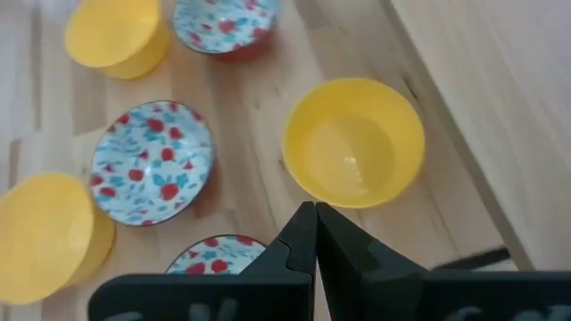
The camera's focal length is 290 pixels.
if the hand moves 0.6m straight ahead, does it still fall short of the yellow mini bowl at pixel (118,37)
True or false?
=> false
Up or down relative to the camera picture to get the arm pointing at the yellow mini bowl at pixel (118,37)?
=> up
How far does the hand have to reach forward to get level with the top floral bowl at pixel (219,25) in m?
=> 0.29
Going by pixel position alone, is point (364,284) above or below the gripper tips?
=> below
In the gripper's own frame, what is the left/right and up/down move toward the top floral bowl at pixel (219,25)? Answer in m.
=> 0.09 left; 0.09 up
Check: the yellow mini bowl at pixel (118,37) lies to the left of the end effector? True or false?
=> true
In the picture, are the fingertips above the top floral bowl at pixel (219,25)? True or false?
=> false
